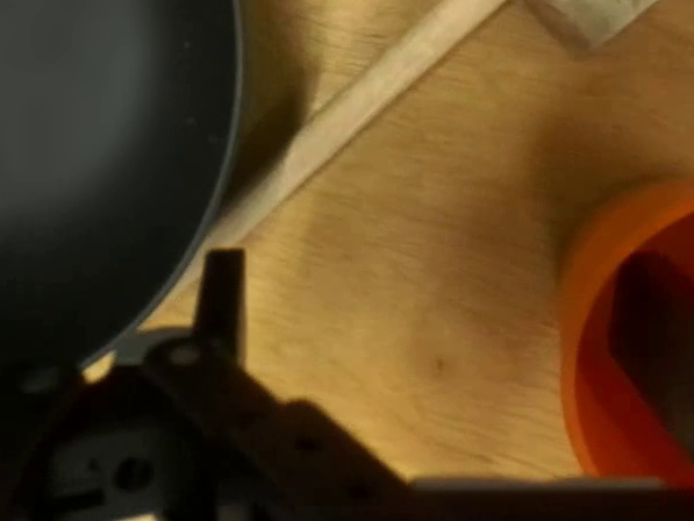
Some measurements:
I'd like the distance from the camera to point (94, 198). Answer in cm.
around 25.0cm
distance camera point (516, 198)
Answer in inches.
around 9.7in
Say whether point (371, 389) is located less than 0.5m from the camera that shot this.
yes
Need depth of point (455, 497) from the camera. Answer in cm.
around 9.7cm
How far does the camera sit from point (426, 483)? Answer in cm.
around 10.3cm
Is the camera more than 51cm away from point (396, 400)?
no
